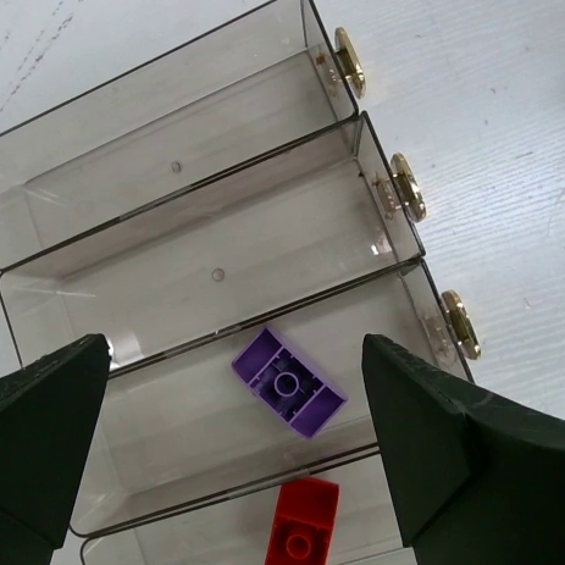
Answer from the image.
are your jaws left of the purple lego at 304,400? Return a boolean.
True
Which vertical direction in the frame gets the red lego at 304,518 over to the purple lego at 304,400?
Up
The gripper stays where it is. In which sideways direction in the picture should the red lego at 304,518 be moved to line up with it?
Left
